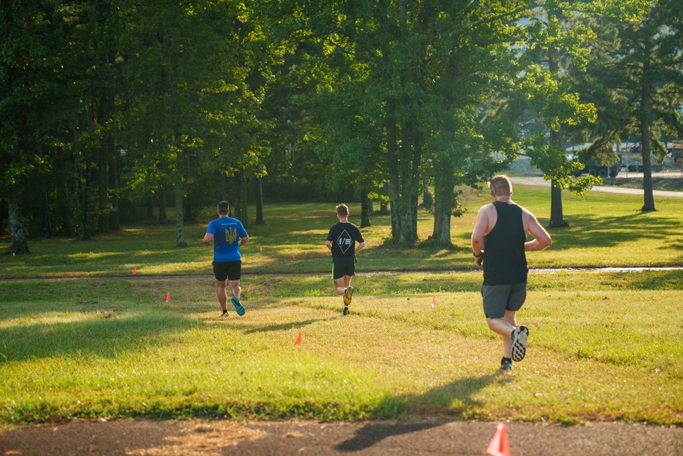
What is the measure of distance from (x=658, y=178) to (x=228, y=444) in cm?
8149

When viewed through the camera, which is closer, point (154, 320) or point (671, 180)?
point (154, 320)

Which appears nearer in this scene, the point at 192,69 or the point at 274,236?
the point at 192,69

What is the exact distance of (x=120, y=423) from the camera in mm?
6184

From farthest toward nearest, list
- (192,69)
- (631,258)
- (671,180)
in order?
(671,180), (192,69), (631,258)

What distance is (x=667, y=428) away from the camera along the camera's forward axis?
5.74 m

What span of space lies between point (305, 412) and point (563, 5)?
25.3 metres

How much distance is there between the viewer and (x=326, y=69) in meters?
31.0

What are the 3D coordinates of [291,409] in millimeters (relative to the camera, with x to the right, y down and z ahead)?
(-469, 1713, 6371)

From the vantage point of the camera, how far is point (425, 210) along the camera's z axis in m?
65.1

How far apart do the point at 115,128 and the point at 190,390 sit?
32072 millimetres

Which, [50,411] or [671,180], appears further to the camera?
[671,180]

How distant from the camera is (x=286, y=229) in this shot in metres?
44.8

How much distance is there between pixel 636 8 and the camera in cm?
2861

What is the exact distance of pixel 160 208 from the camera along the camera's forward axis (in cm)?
5153

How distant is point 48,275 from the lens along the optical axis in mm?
22188

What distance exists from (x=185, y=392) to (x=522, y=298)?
12.6ft

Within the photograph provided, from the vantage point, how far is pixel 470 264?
23891 mm

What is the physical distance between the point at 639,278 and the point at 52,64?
23.0m

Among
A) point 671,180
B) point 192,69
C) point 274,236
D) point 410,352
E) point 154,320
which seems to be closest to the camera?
point 410,352

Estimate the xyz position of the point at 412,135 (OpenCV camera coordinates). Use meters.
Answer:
(3.05, -4.01, 29.03)

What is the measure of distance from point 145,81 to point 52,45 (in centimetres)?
452

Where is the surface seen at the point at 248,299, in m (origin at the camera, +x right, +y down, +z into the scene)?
(-2.32, 1.76, 16.72)
